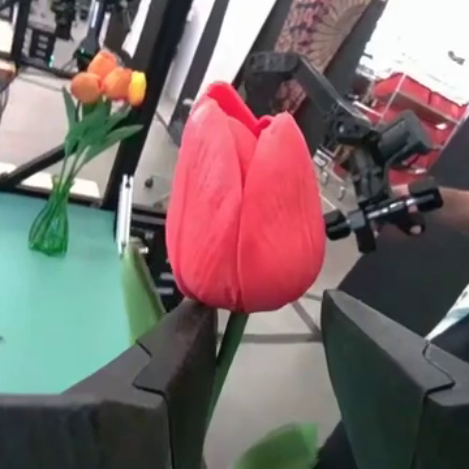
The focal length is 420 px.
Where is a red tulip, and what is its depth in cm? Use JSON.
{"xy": [245, 196], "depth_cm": 9.6}
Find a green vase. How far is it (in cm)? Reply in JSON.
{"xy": [52, 227], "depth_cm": 67.9}
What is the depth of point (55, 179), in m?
0.657
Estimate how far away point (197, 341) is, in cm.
7.5
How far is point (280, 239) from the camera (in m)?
0.098
